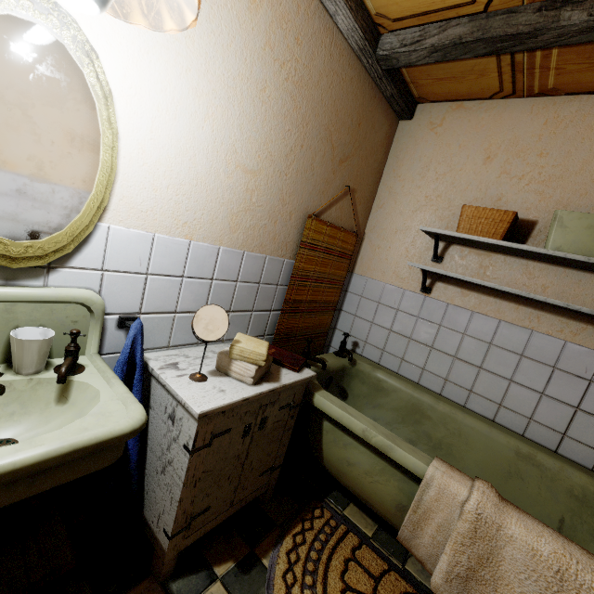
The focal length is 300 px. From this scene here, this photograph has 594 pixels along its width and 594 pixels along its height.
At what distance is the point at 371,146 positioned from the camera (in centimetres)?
232

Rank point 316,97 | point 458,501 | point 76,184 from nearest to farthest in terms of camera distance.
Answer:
point 76,184 → point 458,501 → point 316,97

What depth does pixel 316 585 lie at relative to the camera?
1483 millimetres

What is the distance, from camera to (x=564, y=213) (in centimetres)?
164

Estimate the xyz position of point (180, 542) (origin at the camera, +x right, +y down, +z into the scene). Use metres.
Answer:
(-0.52, 1.10, 1.33)

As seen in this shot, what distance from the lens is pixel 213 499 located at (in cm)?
143

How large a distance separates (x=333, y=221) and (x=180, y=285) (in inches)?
50.4

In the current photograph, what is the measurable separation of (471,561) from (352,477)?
0.69m

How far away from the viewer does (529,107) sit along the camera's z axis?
1984 mm

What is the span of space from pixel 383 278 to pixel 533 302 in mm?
1028

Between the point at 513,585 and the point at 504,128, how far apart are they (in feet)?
8.28

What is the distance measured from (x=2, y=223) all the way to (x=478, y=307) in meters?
2.54

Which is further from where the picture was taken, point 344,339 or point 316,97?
point 344,339

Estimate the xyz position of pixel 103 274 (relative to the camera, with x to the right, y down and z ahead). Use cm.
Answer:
(-77, -9, 118)

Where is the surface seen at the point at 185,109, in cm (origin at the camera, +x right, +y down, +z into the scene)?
(-46, -76, 121)

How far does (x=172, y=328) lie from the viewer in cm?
150

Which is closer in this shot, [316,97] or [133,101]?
[133,101]

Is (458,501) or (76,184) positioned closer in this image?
(76,184)

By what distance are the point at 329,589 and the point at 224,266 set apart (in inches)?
67.8

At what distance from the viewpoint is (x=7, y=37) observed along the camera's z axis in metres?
0.79

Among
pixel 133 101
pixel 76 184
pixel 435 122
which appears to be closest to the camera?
pixel 76 184

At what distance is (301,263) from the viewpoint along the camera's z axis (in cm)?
208

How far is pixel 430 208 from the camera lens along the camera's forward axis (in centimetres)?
235
